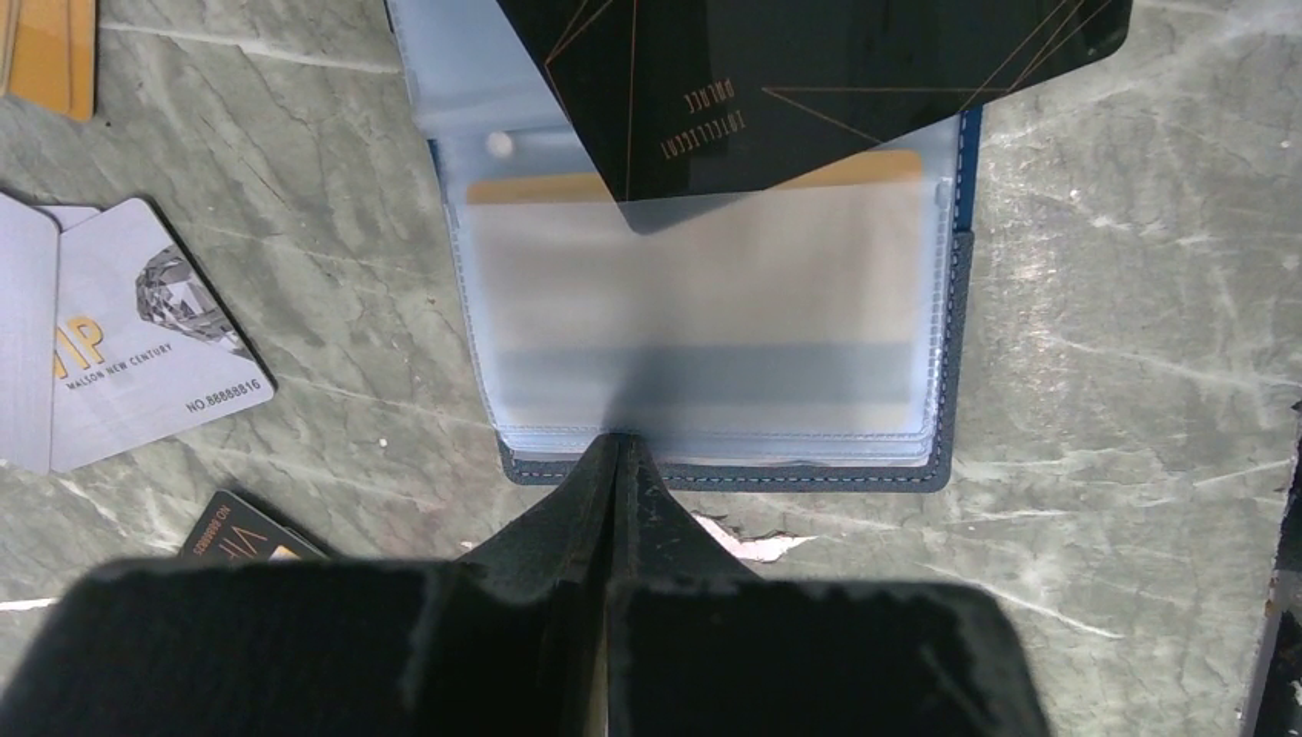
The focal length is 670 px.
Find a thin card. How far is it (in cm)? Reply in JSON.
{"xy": [160, 372], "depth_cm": 16.8}
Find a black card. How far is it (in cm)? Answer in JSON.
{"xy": [720, 92], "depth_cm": 10.9}
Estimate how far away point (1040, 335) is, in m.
0.134
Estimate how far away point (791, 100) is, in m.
0.110
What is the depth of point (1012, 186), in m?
0.122
